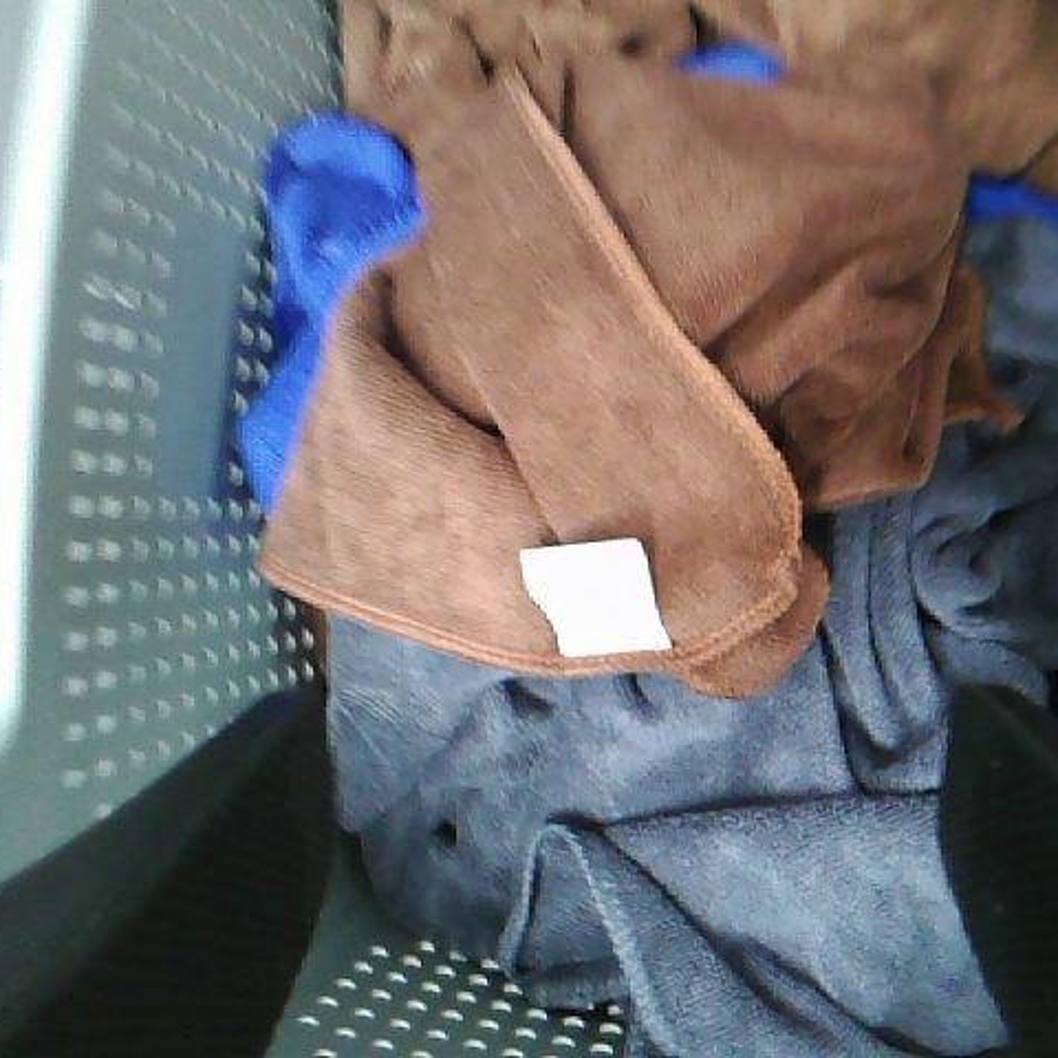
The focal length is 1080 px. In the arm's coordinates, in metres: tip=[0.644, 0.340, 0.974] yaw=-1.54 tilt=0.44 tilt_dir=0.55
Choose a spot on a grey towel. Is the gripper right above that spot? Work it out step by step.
Grey towel: pixel (816, 882)
Spot straight below the gripper: (748, 630)
Error right in the image ≈ 0.015 m
Error up in the image ≈ -0.059 m
Image right, in the arm's axes = (cos(yaw), sin(yaw)) = (cos(-1.54), sin(-1.54)) = (0.031, -1.000)
Image up, in the arm's axes = (-sin(yaw), cos(yaw)) = (1.000, 0.031)
Move = error right × image right + error up × image up = 0.015 × (0.031, -1.000) + (-0.059) × (1.000, 0.031) = (-0.059, -0.017) m
Goal = tip + move = (0.644, 0.340) + (-0.059, -0.017) = (0.585, 0.323) m
Length of the move = √((-0.059)² + (-0.017)²) = 0.061 m
Lined up (within 0.02 m)? 0.061 ≥ 0.02, so no
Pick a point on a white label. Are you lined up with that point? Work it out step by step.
White label: pixel (596, 596)
Spot straight below the gripper: (748, 630)
Error right in the image ≈ -0.034 m
Error up in the image ≈ 0.007 m
Image right, in the arm's axes = (cos(yaw), sin(yaw)) = (cos(-1.54), sin(-1.54)) = (0.031, -1.000)
Image up, in the arm's axes = (-sin(yaw), cos(yaw)) = (1.000, 0.031)
Move = error right × image right + error up × image up = -0.034 × (0.031, -1.000) + 0.007 × (1.000, 0.031) = (0.006, 0.034) m
Goal = tip + move = (0.644, 0.340) + (0.006, 0.034) = (0.650, 0.374) m
Length of the move = √(0.006² + 0.034²) = 0.035 m
Lined up (within 0.02 m)? 0.035 ≥ 0.02, so no
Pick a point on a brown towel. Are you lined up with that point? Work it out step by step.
Brown towel: pixel (660, 289)
Spot straight below the gripper: (748, 630)
Error right in the image ≈ -0.020 m
Error up in the image ≈ 0.076 m
Image right, in the arm's axes = (cos(yaw), sin(yaw)) = (cos(-1.54), sin(-1.54)) = (0.031, -1.000)
Image up, in the arm's axes = (-sin(yaw), cos(yaw)) = (1.000, 0.031)
Move = error right × image right + error up × image up = -0.020 × (0.031, -1.000) + 0.076 × (1.000, 0.031) = (0.075, 0.022) m
Goal = tip + move = (0.644, 0.340) + (0.075, 0.022) = (0.719, 0.362) m
Length of the move = √(0.075² + 0.022²) = 0.078 m
Lined up (within 0.02 m)? 0.078 ≥ 0.02, so no
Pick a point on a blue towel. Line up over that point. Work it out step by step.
Blue towel: pixel (327, 199)
Spot straight below the gripper: (748, 630)
Error right in the image ≈ -0.129 m
Error up in the image ≈ 0.115 m
Image right, in the arm's axes = (cos(yaw), sin(yaw)) = (cos(-1.54), sin(-1.54)) = (0.031, -1.000)
Image up, in the arm's axes = (-sin(yaw), cos(yaw)) = (1.000, 0.031)
Move = error right × image right + error up × image up = -0.129 × (0.031, -1.000) + 0.115 × (1.000, 0.031) = (0.111, 0.133) m
Goal = tip + move = (0.644, 0.340) + (0.111, 0.133) = (0.755, 0.473) m
Length of the move = √(0.111² + 0.133²) = 0.173 m
Lined up before moving (within 0.02 m)? 0.173 ≥ 0.02, so no
